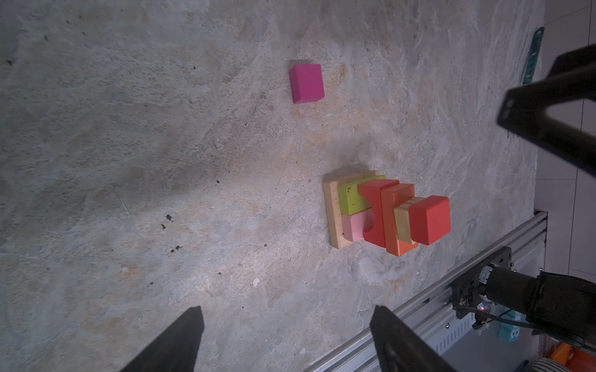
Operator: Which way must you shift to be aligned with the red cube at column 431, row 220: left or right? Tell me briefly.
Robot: The red cube at column 431, row 220 is positioned to the gripper's right.
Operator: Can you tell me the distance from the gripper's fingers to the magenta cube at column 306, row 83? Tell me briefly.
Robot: Measured from the fingertips, the magenta cube at column 306, row 83 is 19.3 cm away.
